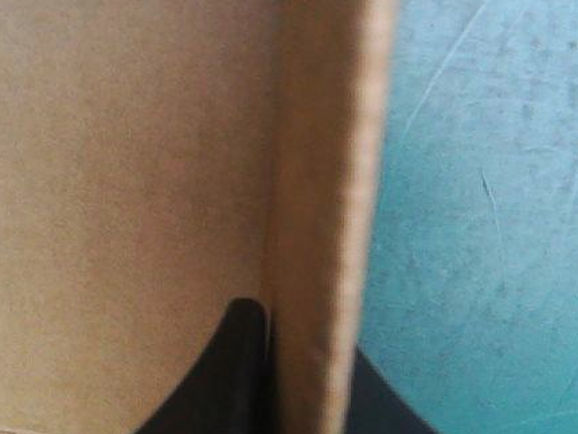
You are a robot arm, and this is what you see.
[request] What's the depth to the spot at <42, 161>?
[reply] The spot at <42, 161> sits about 18.4 cm away.
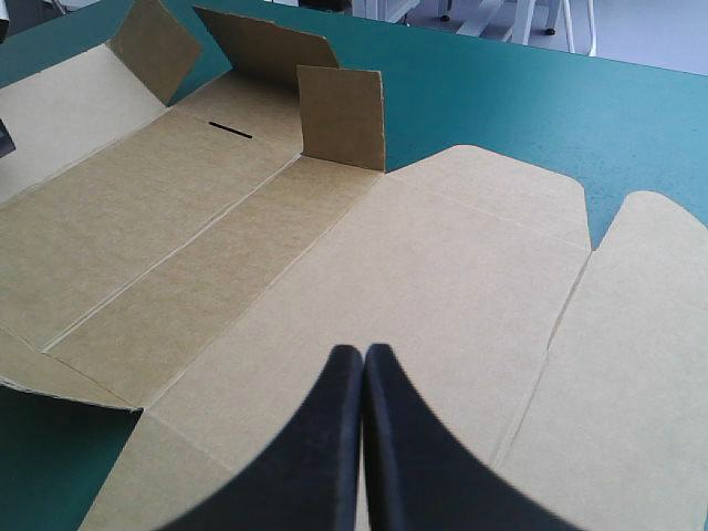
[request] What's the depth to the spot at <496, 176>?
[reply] The spot at <496, 176> sits about 49.9 cm away.
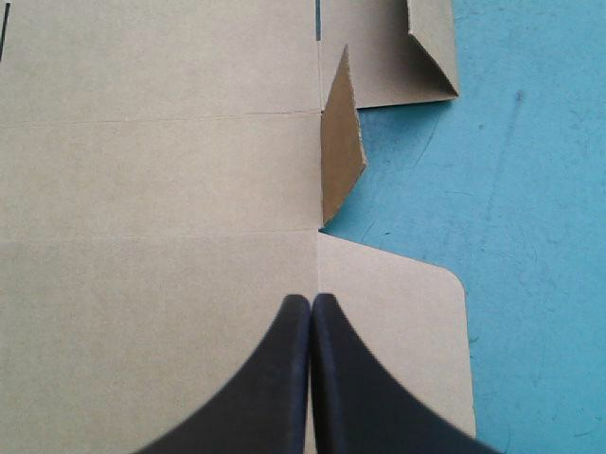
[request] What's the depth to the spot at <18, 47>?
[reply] The spot at <18, 47> sits about 40.2 cm away.
